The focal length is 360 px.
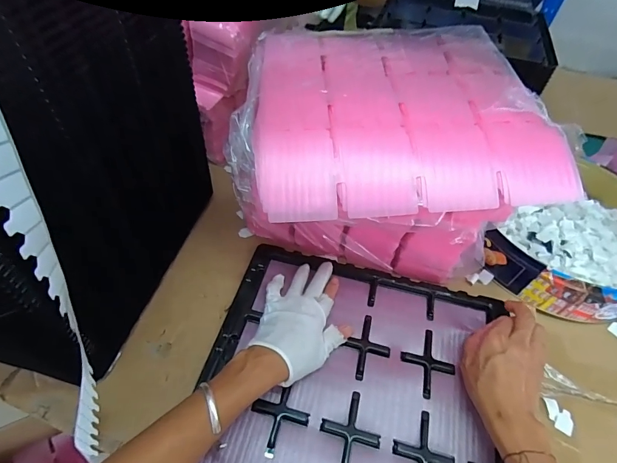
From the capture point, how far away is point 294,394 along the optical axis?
0.426m

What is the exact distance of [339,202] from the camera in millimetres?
375

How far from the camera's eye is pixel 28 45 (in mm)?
241

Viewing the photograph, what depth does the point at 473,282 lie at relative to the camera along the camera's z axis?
54.0 centimetres

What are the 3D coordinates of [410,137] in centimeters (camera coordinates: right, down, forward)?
(11.0, -10.1, 38.7)

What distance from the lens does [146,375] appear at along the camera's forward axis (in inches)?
16.96

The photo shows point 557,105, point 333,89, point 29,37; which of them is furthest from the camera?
point 557,105

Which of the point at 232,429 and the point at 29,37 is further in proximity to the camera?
the point at 232,429

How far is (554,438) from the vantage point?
1.401ft

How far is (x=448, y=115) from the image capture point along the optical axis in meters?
0.406

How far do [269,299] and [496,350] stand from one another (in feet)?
0.908

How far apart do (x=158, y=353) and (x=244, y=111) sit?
318 millimetres

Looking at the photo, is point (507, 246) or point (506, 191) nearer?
point (506, 191)

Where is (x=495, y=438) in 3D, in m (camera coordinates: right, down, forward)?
(0.190, 0.211, 0.368)

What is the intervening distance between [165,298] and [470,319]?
0.422 meters

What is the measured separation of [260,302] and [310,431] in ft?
0.569

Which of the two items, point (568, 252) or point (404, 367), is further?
point (568, 252)

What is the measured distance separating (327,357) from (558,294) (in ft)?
1.062

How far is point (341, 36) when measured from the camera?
0.511 metres

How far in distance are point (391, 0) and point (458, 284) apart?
2.494 feet

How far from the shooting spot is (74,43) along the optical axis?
0.276 meters

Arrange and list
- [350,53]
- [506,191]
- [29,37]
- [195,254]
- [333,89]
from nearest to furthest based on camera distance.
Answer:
[29,37], [506,191], [333,89], [350,53], [195,254]

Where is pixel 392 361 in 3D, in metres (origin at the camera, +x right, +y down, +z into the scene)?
(0.106, 0.165, 0.457)
